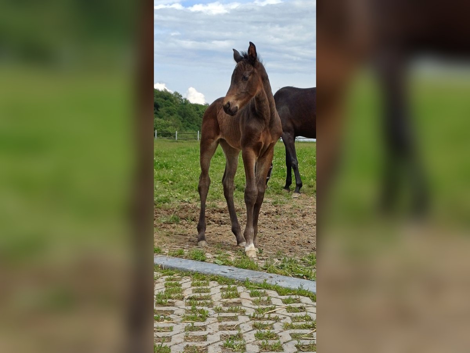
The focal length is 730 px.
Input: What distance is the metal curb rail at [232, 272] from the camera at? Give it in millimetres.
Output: 4413 mm
